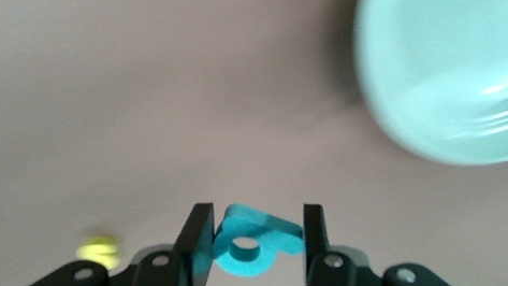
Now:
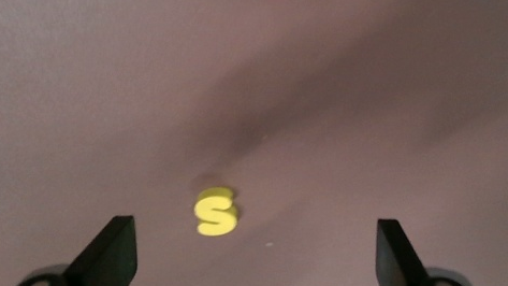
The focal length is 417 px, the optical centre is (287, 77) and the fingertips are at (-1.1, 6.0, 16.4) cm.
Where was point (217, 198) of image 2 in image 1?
[105, 246]
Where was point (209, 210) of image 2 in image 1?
[96, 254]
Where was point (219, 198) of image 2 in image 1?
[107, 246]
